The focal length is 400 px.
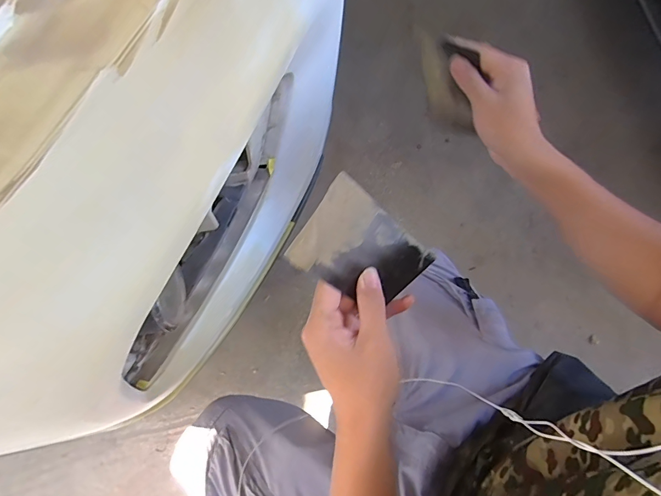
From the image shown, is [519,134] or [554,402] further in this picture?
[554,402]

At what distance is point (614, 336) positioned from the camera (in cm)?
80.4

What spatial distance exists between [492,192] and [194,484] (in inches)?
30.69

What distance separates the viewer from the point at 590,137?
107.9 centimetres

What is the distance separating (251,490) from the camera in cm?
49.6

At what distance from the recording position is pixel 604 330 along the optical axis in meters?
0.814

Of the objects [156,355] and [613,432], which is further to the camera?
[156,355]

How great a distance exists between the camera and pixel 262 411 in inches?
22.98

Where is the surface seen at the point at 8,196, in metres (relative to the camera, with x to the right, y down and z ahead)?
(-0.151, -0.025, 0.199)

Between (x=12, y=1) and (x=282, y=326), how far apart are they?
76.6 centimetres

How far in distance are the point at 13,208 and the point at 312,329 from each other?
19.2 centimetres

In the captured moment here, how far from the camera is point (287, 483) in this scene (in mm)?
485

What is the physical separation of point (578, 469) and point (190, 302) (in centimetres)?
44.0

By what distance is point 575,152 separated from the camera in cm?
113.5

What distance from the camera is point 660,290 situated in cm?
39.3

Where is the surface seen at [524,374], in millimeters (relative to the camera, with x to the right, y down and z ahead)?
(266, 173, 527)

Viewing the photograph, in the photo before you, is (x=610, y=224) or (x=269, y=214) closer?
(x=610, y=224)

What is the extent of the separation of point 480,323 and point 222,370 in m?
0.573

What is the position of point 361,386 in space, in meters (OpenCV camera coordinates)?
(0.024, 0.105, 0.299)

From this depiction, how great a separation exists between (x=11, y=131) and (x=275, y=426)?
46.4 cm

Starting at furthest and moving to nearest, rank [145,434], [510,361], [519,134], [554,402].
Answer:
[145,434] → [510,361] → [554,402] → [519,134]

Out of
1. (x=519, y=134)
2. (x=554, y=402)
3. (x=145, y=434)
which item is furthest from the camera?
(x=145, y=434)

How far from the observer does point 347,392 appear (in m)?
0.302
